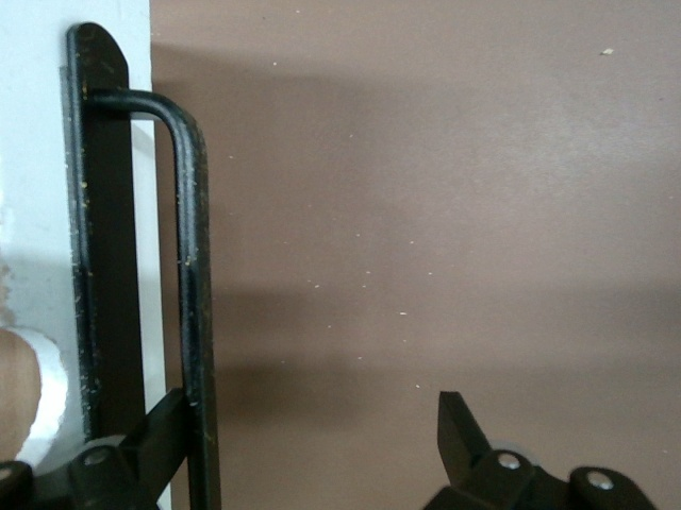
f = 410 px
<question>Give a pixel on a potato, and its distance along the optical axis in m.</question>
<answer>I don't see any potato in this image.</answer>
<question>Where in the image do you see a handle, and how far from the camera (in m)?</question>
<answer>(x=192, y=287), 0.132 m</answer>
